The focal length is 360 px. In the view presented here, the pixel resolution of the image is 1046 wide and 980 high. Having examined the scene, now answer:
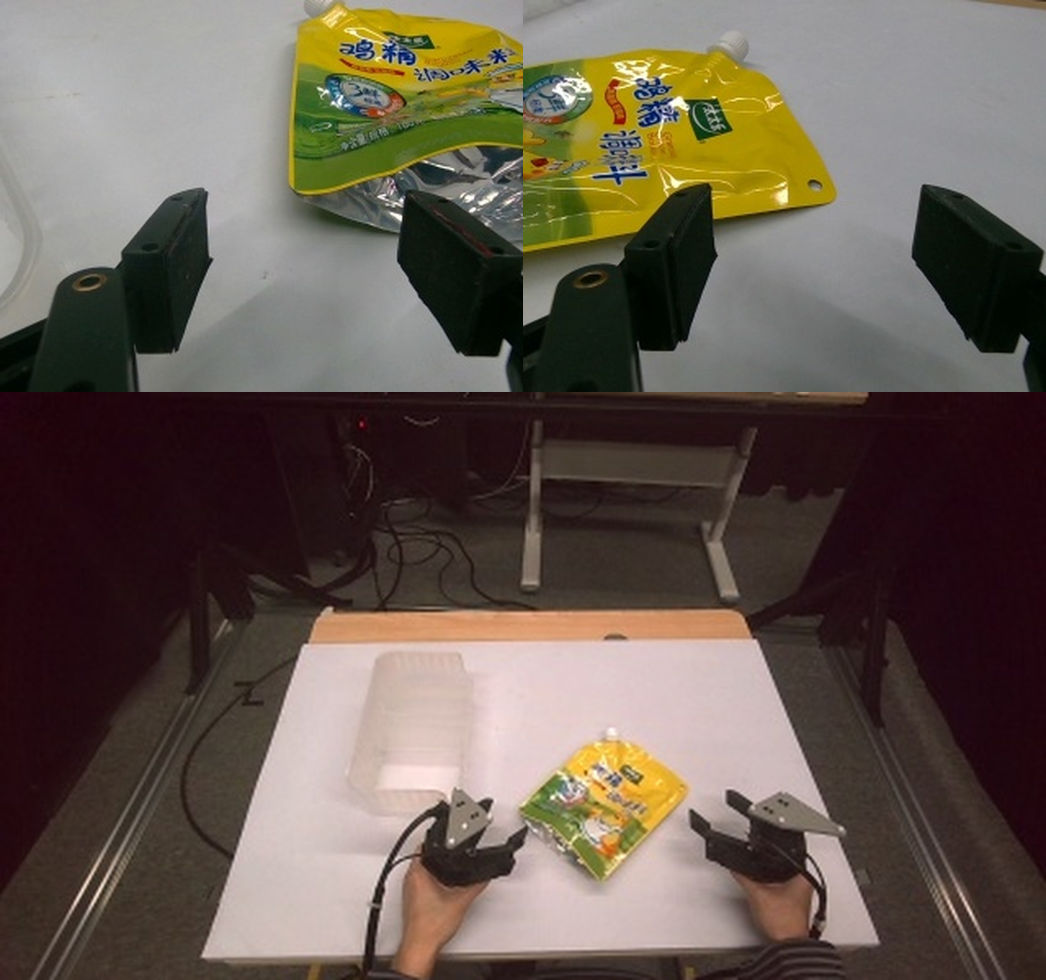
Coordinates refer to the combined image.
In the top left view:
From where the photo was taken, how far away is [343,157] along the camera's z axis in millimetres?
134

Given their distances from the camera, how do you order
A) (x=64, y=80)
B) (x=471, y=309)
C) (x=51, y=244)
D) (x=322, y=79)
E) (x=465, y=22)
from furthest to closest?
(x=465, y=22) → (x=64, y=80) → (x=322, y=79) → (x=51, y=244) → (x=471, y=309)

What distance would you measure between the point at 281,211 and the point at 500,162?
85 millimetres

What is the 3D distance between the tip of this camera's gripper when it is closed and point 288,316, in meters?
0.033

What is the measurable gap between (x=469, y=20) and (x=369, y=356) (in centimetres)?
27.8

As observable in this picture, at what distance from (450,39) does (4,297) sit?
0.915ft

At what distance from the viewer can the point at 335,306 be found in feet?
0.396

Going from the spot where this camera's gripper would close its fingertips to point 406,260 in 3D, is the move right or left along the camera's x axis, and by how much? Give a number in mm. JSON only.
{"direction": "right", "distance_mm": 26}

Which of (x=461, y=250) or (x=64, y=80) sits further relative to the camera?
(x=64, y=80)

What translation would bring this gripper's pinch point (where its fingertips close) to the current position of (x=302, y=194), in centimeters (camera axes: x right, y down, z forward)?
(0.2, -0.8, 1.2)

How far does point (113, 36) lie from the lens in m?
0.249

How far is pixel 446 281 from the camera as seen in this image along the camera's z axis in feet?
0.250

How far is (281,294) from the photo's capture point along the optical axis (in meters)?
0.124

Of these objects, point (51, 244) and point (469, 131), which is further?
point (51, 244)

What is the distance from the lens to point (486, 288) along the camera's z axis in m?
0.066

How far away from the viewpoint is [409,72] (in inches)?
8.02

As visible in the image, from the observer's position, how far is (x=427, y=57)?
0.218 m

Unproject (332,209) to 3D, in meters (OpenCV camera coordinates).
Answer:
(0.027, 0.005, 0.134)

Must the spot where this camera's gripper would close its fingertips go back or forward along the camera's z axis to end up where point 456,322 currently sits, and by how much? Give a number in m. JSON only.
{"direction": "back", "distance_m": 0.040}

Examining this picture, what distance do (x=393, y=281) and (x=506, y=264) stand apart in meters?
0.065

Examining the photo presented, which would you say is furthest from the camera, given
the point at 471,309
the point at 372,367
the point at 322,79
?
the point at 322,79

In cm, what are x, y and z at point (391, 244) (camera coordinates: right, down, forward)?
(5.1, 1.9, 13.7)

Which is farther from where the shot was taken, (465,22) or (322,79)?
(465,22)

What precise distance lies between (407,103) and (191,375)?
15.4cm

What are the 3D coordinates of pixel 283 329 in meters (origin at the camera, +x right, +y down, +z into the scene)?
(0.007, 0.044, 0.116)

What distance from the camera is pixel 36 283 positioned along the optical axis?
0.127m

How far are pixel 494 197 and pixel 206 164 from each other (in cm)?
12.1
